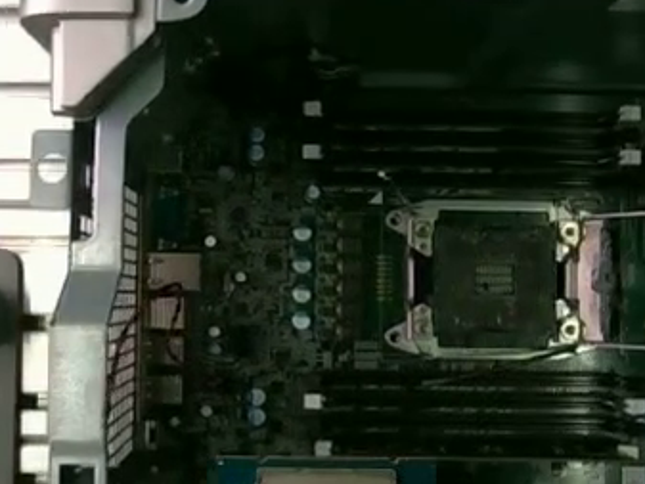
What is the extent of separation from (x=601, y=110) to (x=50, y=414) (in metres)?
0.289

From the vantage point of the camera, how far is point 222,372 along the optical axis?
35.6 centimetres

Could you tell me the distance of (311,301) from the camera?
0.360 metres

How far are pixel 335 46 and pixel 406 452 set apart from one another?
7.32 inches

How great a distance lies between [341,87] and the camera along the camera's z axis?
365mm

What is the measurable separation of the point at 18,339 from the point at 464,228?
22.7 cm

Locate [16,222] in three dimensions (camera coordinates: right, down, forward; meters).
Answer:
(-0.156, -0.010, 0.379)

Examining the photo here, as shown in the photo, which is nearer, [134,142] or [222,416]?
[134,142]

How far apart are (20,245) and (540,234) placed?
257 mm

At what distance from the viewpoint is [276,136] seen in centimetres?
36.5

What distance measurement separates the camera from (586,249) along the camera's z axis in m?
0.362

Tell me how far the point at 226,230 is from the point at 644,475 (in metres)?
0.230

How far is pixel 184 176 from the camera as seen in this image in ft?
1.189

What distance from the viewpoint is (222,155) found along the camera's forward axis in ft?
1.198

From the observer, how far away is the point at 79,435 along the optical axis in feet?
0.680

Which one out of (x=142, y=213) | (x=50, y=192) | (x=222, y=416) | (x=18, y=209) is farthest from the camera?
(x=18, y=209)

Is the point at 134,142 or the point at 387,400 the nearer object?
the point at 134,142

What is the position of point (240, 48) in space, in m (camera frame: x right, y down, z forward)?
(-0.034, -0.079, 0.310)

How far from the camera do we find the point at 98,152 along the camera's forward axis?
0.750 ft

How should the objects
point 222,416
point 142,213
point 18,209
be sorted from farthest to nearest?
point 18,209
point 222,416
point 142,213

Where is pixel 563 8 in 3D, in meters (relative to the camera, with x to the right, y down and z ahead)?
(0.077, -0.075, 0.250)

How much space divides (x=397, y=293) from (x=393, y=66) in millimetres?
105
